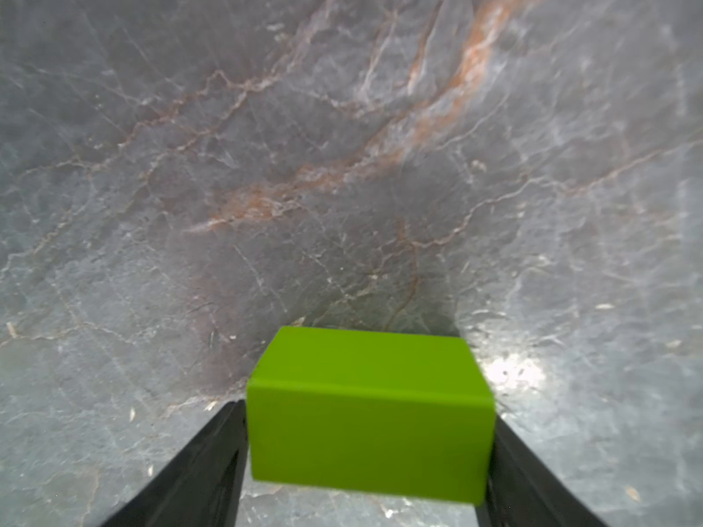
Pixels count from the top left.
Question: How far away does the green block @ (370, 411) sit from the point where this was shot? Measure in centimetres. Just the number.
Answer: 7.5

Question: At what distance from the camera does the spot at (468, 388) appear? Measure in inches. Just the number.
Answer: 3.0

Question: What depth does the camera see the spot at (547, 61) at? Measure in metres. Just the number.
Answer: 0.077

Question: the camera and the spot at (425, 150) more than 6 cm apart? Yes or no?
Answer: yes

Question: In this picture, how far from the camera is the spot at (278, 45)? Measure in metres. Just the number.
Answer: 0.081

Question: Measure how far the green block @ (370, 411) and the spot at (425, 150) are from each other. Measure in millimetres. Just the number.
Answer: 68

